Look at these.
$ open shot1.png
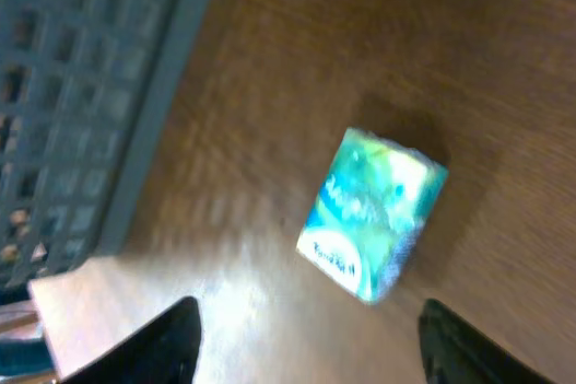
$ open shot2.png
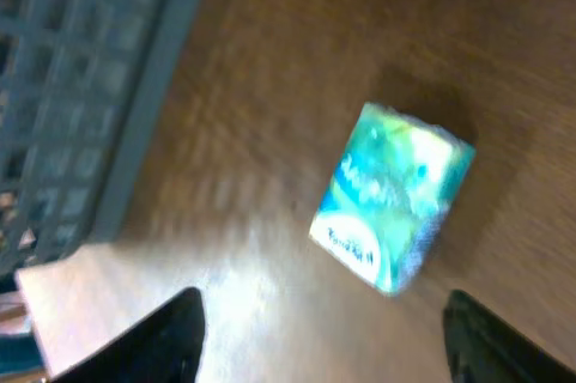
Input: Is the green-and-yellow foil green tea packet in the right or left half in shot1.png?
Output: right
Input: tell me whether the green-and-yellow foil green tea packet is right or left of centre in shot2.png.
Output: right
